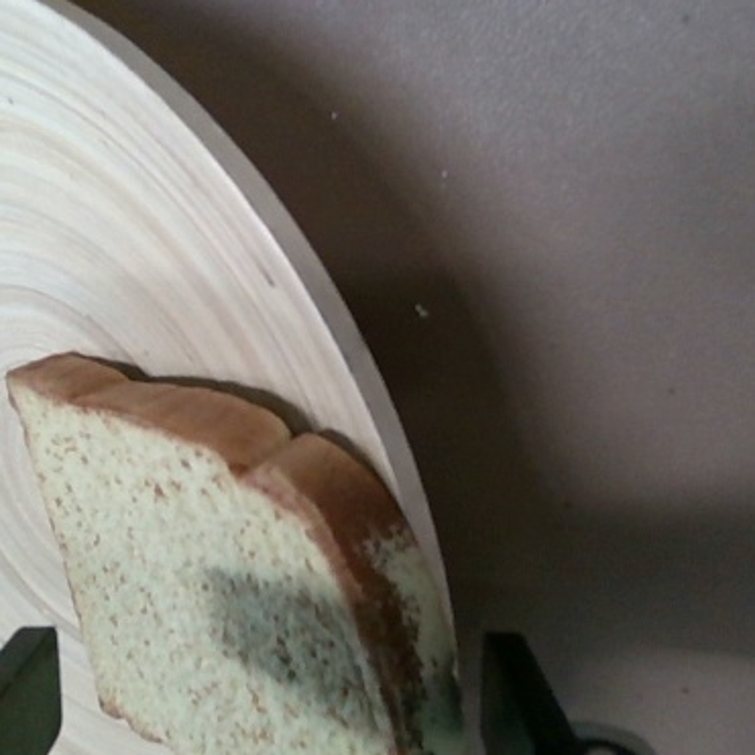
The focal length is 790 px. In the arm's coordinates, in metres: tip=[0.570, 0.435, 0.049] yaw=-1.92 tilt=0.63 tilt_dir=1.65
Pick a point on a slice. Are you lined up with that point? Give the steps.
Slice: at (263, 631)
Going straight down, the gripper lands at: (278, 654)
Error right in the picture ≈ -0.002 m
Error up in the picture ≈ 0.006 m
Picture right, in the arm's axes = (cos(yaw), sin(yaw)) = (cos(-1.92), sin(-1.92)) = (-0.342, -0.940)
Picture up, in the arm's axes = (-sin(yaw), cos(yaw)) = (0.940, -0.342)
Move = error right * picture right + error up * picture up = -0.002 * (-0.342, -0.940) + 0.006 * (0.940, -0.342) = (0.006, 0.000) m
New position = tip + move = (0.570, 0.435) + (0.006, 0.000) = (0.576, 0.435) m
Length of the move = sqrt(0.006^2 + 0.000^2) = 0.006 m
Lined up (within 0.02 m)? 0.006 < 0.02, so yes
